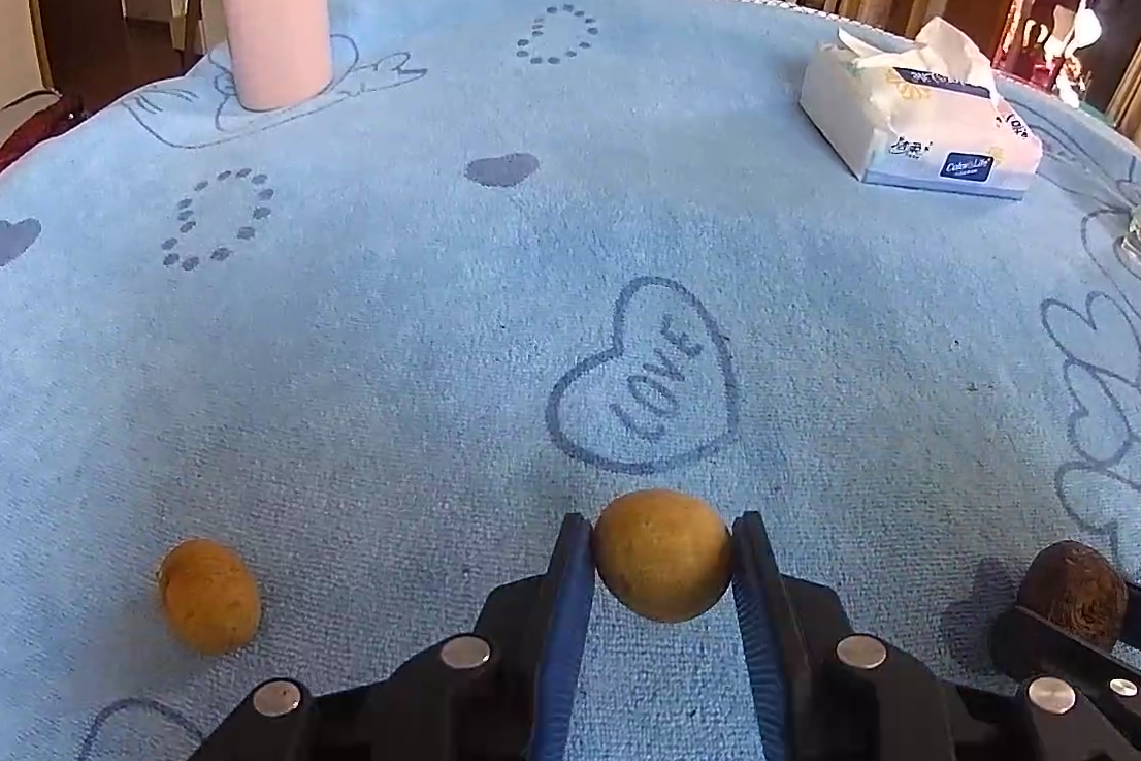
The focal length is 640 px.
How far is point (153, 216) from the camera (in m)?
0.198
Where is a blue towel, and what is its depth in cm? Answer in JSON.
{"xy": [356, 338], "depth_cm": 18.7}
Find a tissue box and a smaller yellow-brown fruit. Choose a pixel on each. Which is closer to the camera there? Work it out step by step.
Tissue box: pixel (901, 124), depth: about 28.5 cm
Smaller yellow-brown fruit: pixel (659, 543), depth: about 11.2 cm
Comparison: 11.2 < 28.5
Closer: smaller yellow-brown fruit
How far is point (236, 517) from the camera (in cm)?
13.9
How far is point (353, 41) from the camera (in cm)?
35.0
